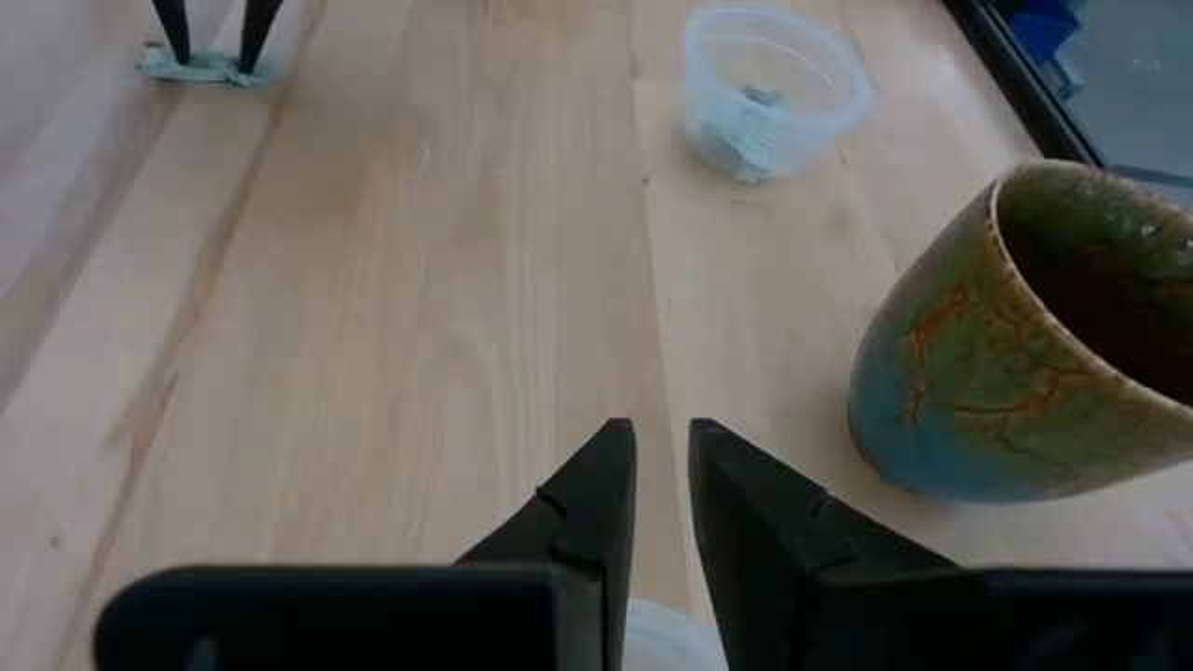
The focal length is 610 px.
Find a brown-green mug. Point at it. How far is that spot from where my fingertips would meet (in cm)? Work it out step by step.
Where the fingertips would meet: at (658, 443), depth ≈ 10.9 cm
Brown-green mug: at (1020, 384), depth ≈ 17.2 cm
Forward = object depth − fingertip depth = 17.2 − 10.9 = 6.3 cm
Right of the fingertips ≈ 11.0 cm
Down from the fingertips ≈ -0.6 cm
Straight-line distance = √(forward² + right² + down²) = √(6.3² + 11.0² + (-0.6)²) = 12.7 cm
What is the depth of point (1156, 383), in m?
0.201
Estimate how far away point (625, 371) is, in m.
0.258
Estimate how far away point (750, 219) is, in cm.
32.7
